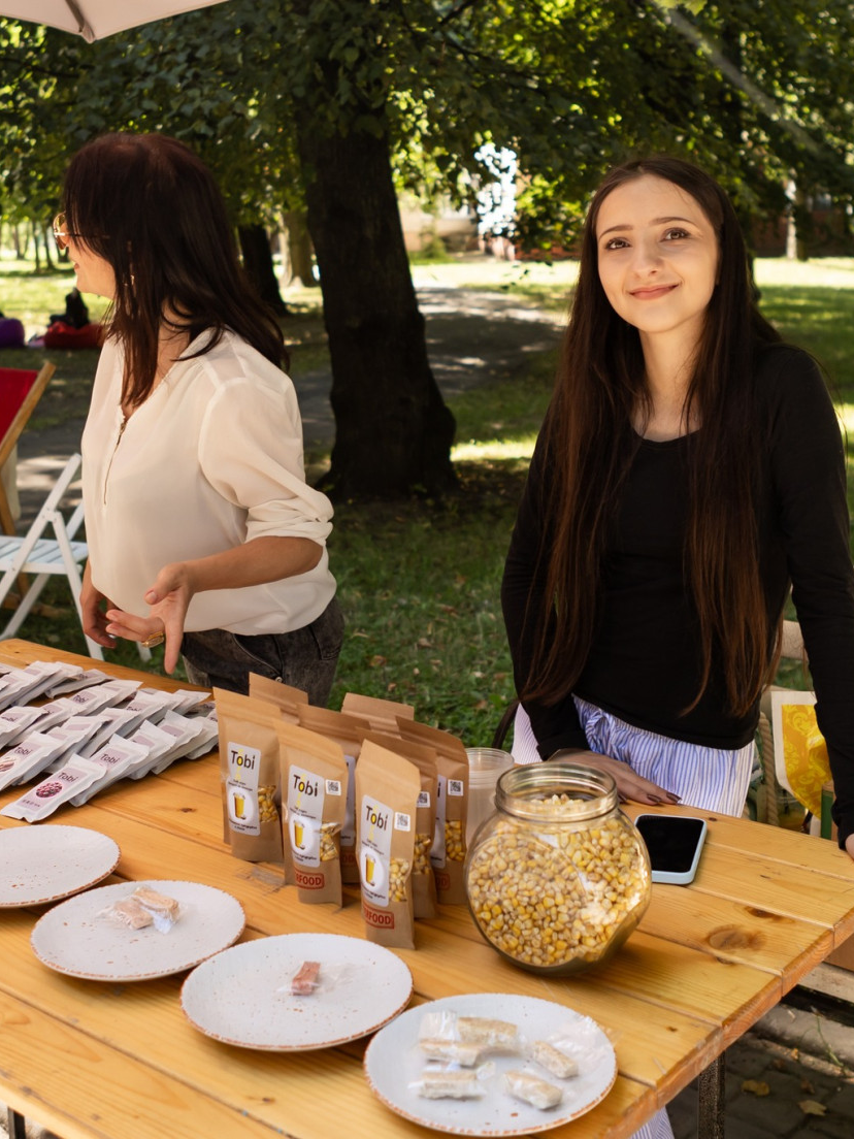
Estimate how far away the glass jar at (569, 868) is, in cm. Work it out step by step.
Opposite edges: (557, 763), (557, 973)
Actual size ≈ 25.0 cm
Apparent size = 973 − 763 = 210 px
Focal length ≈ 1420 px
Distance from the camera = focal length × actual size / apparent size = 1420 × 25.0 / 210 = 169.0 cm
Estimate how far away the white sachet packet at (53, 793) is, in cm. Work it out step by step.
Opposite edges: (0, 812), (105, 766)
Actual size ≈ 18.9 cm
Apparent size = √((105 − 0)² + (812 − 766)²) = 115 px
Distance from the camera = focal length × actual size / apparent size = 1420 × 18.9 / 115 = 233.4 cm
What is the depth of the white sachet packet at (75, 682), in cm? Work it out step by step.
Opposite edges: (45, 693), (105, 672)
Actual size ≈ 12.7 cm
Apparent size = √((105 − 45)² + (693 − 672)²) = 64 px
Distance from the camera = focal length × actual size / apparent size = 1420 × 12.7 / 64 = 281.8 cm
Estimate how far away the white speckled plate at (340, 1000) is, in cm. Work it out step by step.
Opposite edges: (181, 991), (411, 991)
Actual size ≈ 27.0 cm
Apparent size = 411 − 181 = 230 px
Distance from the camera = focal length × actual size / apparent size = 1420 × 27.0 / 230 = 166.7 cm
